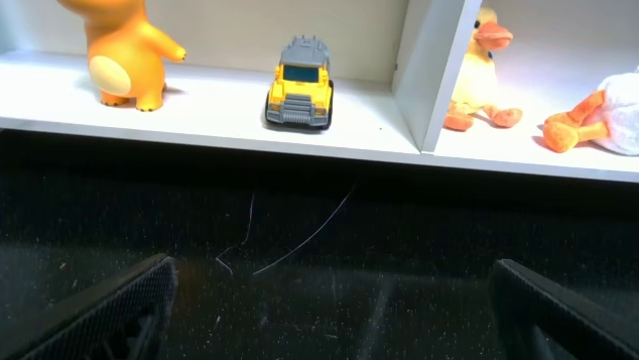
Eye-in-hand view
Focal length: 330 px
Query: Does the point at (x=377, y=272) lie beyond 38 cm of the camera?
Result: No.
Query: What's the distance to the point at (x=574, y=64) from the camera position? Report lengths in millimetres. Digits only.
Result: 398
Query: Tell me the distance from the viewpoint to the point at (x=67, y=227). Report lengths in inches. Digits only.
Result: 12.2
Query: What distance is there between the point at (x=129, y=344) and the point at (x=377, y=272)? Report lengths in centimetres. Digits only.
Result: 24.3
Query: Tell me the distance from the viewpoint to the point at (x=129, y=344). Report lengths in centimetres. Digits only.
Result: 8.2
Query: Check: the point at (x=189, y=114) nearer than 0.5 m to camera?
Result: Yes.
